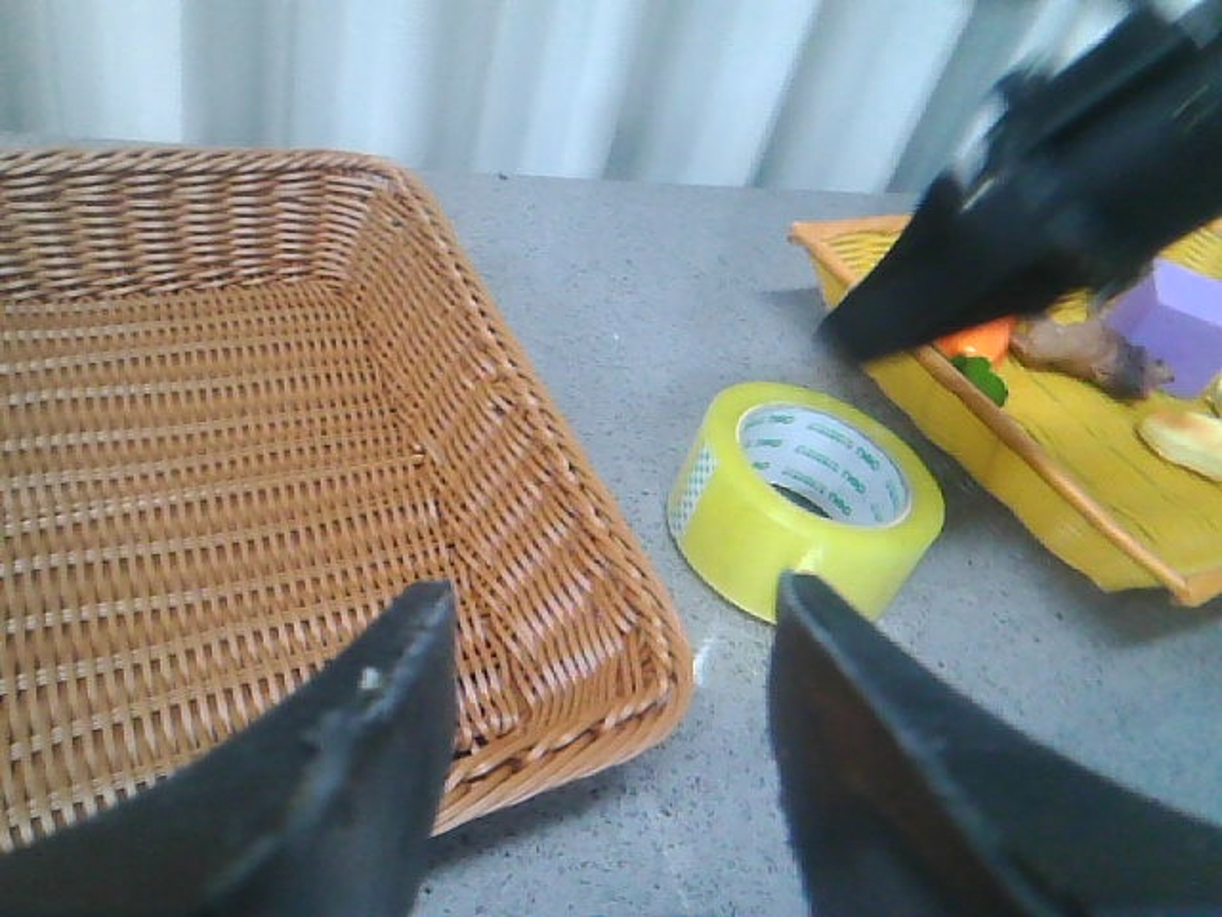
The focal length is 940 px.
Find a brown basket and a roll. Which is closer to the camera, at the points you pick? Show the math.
Brown basket: pixel (281, 415), depth ≈ 38.9 cm
Roll: pixel (799, 482), depth ≈ 46.0 cm
Depths: 38.9 < 46.0
Closer: brown basket
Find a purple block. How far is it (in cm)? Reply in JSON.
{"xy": [1169, 314], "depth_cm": 58.3}
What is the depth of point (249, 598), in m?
0.32
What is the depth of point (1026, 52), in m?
0.76
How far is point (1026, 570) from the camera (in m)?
0.46
